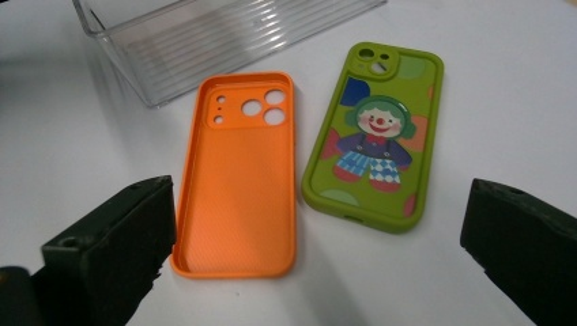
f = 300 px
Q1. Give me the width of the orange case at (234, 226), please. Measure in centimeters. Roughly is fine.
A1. 8 centimeters

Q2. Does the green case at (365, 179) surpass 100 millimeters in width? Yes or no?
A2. no

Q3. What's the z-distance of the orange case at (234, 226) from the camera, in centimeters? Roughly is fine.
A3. 19 centimeters

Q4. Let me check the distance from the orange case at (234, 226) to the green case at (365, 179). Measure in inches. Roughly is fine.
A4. 3 inches

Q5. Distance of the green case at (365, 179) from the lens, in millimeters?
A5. 187 millimeters

